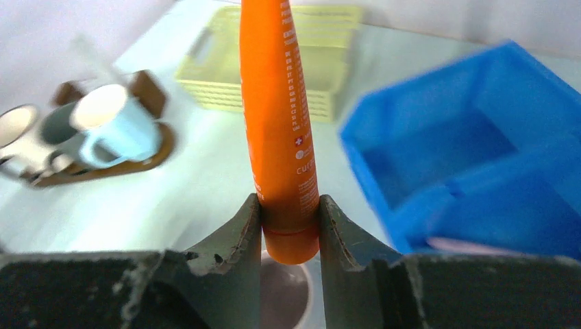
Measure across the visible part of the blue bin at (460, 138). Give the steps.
True size: about 22.2 cm
Edge pixels: (460, 60), (460, 239)
Size in the image = 239 - 60 = 179 px
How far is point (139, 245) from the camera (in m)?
0.453
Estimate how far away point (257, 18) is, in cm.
8.5
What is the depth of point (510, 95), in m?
0.379
